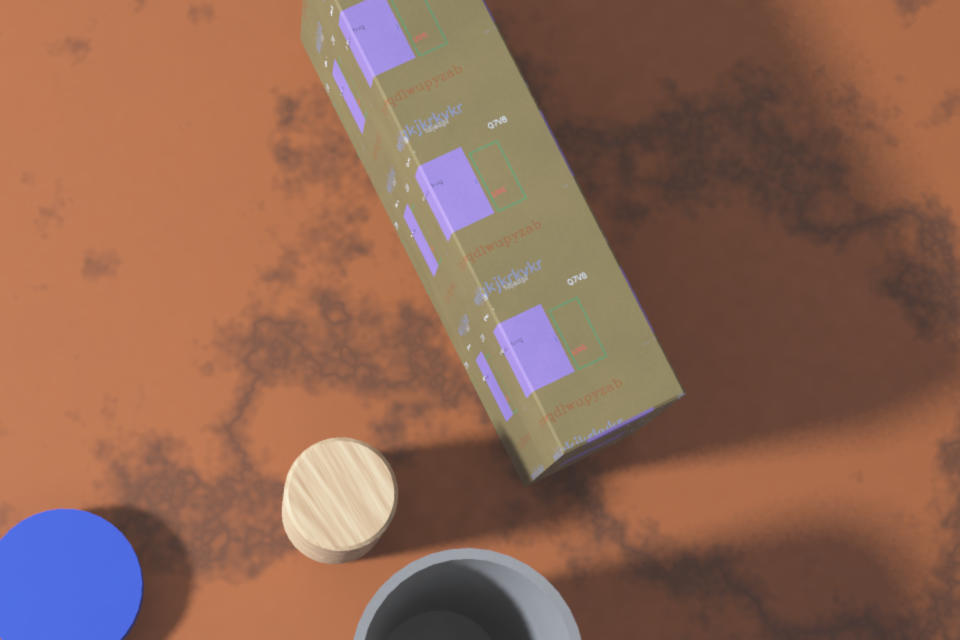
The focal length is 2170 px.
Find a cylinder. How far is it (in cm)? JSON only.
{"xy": [338, 500], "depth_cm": 65.3}
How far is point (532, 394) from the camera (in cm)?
63.1
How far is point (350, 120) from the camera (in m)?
0.72
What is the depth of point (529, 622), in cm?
64.9
